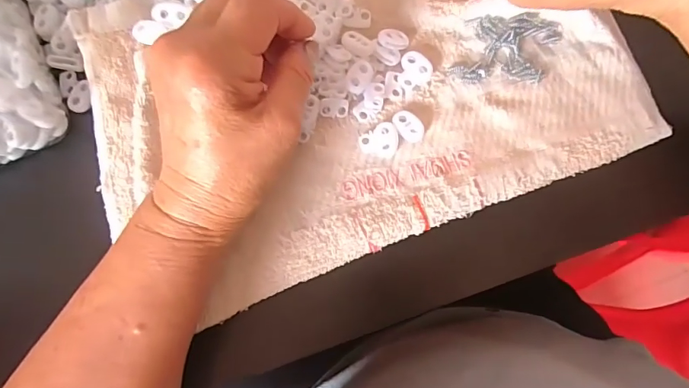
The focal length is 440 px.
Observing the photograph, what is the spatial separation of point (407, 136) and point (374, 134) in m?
0.02

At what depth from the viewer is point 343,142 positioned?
0.28 meters

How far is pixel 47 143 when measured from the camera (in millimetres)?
287

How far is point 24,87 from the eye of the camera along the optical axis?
0.27 meters

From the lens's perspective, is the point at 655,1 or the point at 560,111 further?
the point at 560,111

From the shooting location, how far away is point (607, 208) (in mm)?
315

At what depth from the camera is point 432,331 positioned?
0.37m

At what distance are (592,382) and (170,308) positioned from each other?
23.0 cm

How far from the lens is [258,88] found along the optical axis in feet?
0.66

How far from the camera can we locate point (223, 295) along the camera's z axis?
0.26 meters

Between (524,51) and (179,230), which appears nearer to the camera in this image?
(179,230)

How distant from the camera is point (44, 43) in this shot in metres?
0.31

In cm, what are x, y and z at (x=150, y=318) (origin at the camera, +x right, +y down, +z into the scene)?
(-9.1, 5.8, 21.3)

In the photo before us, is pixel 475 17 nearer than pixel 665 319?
Yes

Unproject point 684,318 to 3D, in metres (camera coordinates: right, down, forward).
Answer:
(0.443, 0.161, 0.553)

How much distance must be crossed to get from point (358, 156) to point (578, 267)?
0.89 meters

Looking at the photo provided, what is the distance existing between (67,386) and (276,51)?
0.619 ft

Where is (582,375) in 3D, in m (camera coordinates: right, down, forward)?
(0.138, 0.105, 0.250)

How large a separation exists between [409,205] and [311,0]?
147 millimetres

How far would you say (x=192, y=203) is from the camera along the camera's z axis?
212 millimetres

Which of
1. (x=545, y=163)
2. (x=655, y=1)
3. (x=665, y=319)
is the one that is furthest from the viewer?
(x=665, y=319)

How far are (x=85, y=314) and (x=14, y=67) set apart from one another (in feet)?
0.53

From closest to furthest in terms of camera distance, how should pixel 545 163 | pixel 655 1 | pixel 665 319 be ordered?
pixel 655 1 → pixel 545 163 → pixel 665 319
